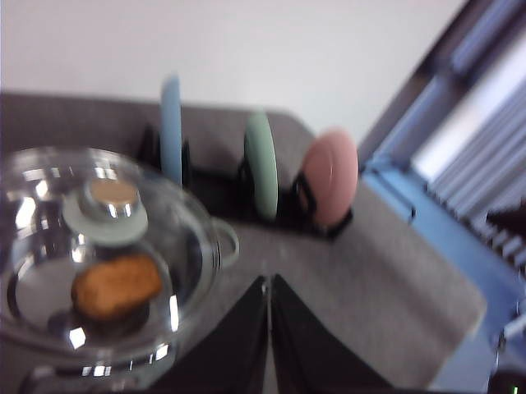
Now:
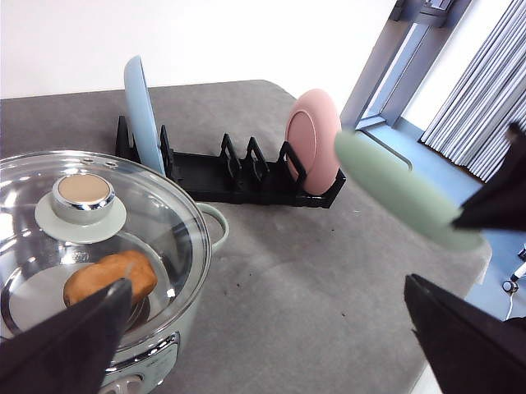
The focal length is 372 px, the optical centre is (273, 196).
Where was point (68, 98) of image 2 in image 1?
[100, 101]
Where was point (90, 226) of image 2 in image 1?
[111, 229]
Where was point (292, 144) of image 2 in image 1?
[307, 176]
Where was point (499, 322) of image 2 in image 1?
on the gripper
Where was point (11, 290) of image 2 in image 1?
[19, 275]
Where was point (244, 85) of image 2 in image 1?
[266, 112]
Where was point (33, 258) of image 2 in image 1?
[44, 247]
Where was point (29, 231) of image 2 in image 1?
[47, 222]
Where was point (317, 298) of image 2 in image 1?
hidden
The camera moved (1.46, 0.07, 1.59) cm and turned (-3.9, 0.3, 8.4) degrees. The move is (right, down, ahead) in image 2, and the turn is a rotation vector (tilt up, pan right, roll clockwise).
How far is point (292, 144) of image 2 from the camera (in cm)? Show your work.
In image 1: (307, 176)
Lens distortion: small
Without the rotation = (307, 176) rotated by (3.9, -0.3, -8.4) degrees = (300, 146)
Parallax in x = 300 − 292 = 8 px, too small to triangulate
Depth by eye ≈ 74.6 cm
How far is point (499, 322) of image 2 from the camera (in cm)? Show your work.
In image 1: it moves with the camera, so can't triangulate
Depth by eye ≈ 8.2 cm
